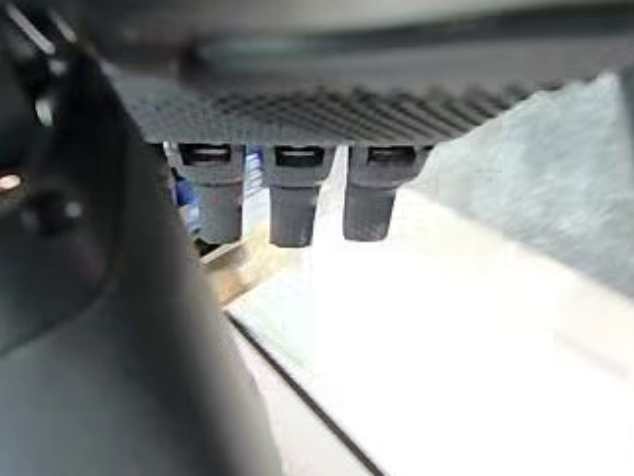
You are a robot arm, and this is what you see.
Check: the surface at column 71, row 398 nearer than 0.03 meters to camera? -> no
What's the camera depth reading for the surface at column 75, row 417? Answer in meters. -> 0.058 meters
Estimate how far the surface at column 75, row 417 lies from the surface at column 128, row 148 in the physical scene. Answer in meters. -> 0.029 meters
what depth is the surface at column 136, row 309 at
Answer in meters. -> 0.061 meters
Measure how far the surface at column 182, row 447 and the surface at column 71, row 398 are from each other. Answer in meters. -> 0.018 meters
